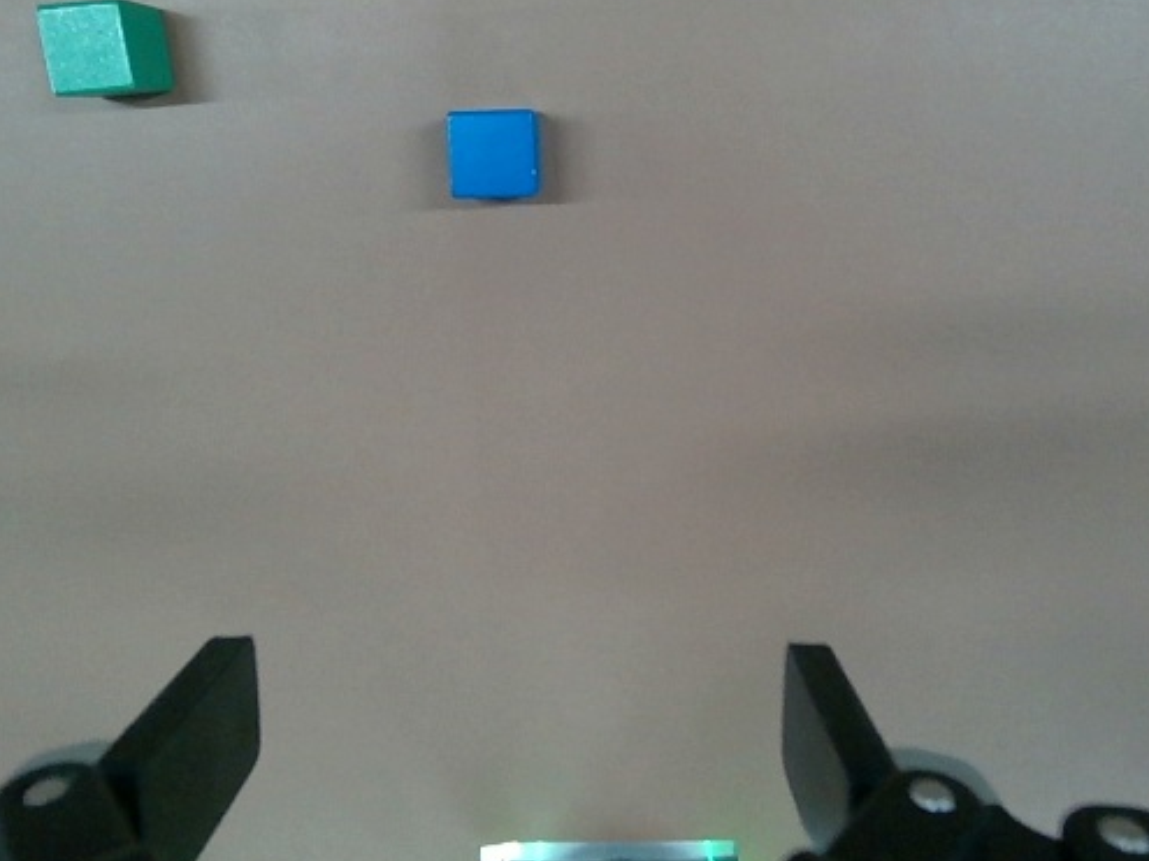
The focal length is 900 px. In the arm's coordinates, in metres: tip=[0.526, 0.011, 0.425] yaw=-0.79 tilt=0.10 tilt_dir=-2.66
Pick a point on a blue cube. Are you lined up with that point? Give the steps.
Blue cube: at (495, 142)
Going straight down, the gripper lands at: (585, 295)
Gap right in the image: about -0.049 m
Gap up in the image: about 0.095 m
Image right, in the arm's axes = (cos(yaw), sin(yaw)) = (cos(-0.79), sin(-0.79)) = (0.704, -0.710)
Image up, in the arm's axes = (-sin(yaw), cos(yaw)) = (0.710, 0.704)
Move = gap right * image right + gap up * image up = -0.049 * (0.704, -0.710) + 0.095 * (0.710, 0.704) = (0.033, 0.102) m
Target = tip + move = (0.526, 0.011) + (0.033, 0.102) = (0.559, 0.113) m
Length of the move = sqrt(0.033^2 + 0.102^2) = 0.107 m
Lined up (within 0.02 m)? 0.107 >= 0.02, so no
